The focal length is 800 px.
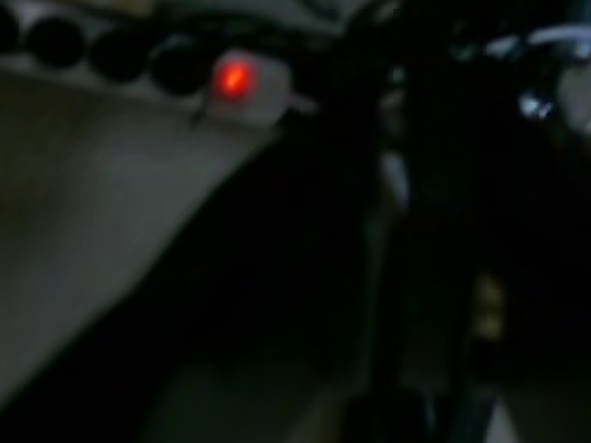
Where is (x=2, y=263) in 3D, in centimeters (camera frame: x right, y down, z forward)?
(-22.9, 3.2, 67.6)

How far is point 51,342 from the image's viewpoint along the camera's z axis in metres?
0.691

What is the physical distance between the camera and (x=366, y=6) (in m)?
0.666

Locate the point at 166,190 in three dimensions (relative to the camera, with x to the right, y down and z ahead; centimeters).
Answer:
(-10.2, -2.6, 67.3)

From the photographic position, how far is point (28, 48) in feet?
1.808

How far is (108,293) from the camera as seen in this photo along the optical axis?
68.6cm

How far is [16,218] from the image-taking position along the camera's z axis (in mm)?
670

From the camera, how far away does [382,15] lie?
0.666 meters

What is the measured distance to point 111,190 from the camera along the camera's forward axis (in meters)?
0.670

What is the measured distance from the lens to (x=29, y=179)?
664mm

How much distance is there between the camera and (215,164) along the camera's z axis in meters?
0.672
